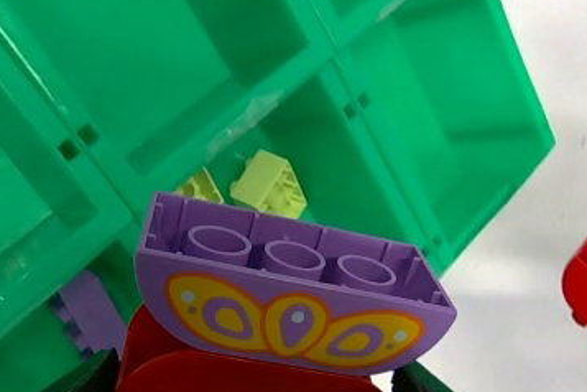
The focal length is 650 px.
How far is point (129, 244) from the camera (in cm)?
26.0
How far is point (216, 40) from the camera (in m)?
0.338
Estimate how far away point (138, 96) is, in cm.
32.7
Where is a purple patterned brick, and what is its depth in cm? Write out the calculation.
Position in the image: (290, 292)
Opposite edges: (136, 262), (450, 325)
Apparent span = sqrt((450 - 136)**2 + (325 - 262)**2) = 320 px
Actual span ~ 5.9 cm
Distance from the camera = focal length * actual span / apparent span = 650 * 5.9 / 320 = 12.0 cm
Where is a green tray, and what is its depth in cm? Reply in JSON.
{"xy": [171, 20], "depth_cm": 33.0}
